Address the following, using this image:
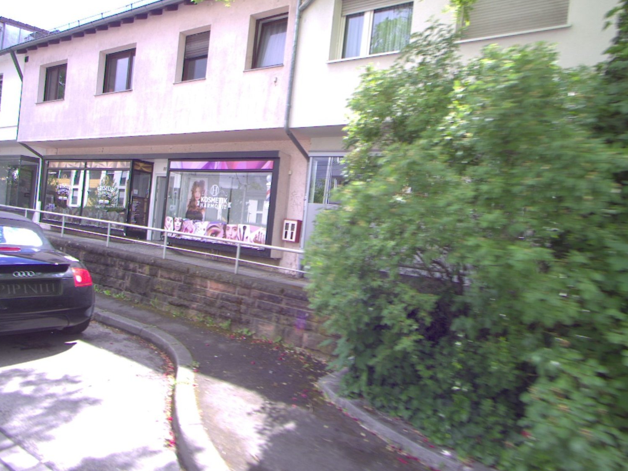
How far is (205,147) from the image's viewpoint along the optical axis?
1136 centimetres

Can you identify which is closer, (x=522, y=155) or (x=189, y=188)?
(x=522, y=155)

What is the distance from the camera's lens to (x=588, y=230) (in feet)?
7.71

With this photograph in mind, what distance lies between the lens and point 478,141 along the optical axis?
254cm

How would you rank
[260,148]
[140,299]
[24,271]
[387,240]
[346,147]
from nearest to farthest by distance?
1. [387,240]
2. [24,271]
3. [346,147]
4. [140,299]
5. [260,148]

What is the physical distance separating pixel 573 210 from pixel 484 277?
0.50m

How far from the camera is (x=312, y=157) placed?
896 cm

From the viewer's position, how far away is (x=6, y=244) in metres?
4.83

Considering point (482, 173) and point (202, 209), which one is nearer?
point (482, 173)

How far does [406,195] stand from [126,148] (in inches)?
512

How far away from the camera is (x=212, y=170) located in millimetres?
10638

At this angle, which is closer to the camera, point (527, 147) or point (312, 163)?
point (527, 147)

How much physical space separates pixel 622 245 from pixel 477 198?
35.5 inches

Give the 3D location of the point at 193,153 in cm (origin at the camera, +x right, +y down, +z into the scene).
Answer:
(-339, -221, 1161)

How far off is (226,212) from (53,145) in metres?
7.99

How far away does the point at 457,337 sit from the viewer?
4247 mm

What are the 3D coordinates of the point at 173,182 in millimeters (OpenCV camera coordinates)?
(-4528, -1638, 13276)

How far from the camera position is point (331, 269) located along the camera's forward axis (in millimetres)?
2130

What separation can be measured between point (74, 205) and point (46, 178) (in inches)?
69.5

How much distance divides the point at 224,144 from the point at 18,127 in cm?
942

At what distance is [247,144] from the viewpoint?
10.6 m

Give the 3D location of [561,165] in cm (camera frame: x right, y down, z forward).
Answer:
(123, -33, 208)

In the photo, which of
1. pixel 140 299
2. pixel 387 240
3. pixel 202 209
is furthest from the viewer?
pixel 202 209
